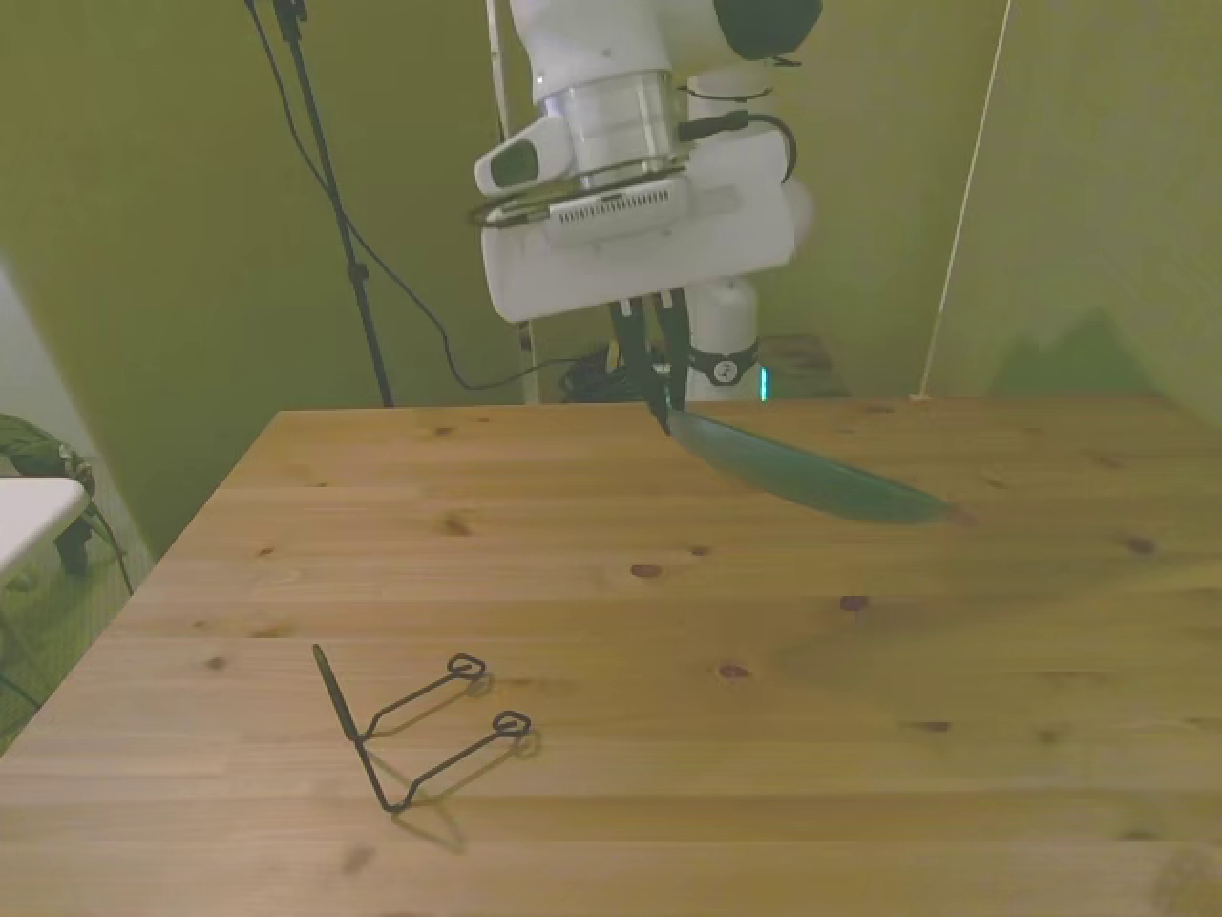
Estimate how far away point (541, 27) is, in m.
0.413
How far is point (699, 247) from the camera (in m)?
0.461
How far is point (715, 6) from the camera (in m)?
0.449
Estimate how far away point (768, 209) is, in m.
0.448
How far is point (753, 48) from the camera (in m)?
0.473
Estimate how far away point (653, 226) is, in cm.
46.0
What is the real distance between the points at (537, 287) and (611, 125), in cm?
11.1
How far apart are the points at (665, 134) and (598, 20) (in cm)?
6.9
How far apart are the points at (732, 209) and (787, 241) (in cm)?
3.9
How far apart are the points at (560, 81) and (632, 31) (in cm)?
4.8
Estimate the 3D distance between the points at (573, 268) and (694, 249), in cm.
7.7
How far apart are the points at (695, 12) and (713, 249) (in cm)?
14.4
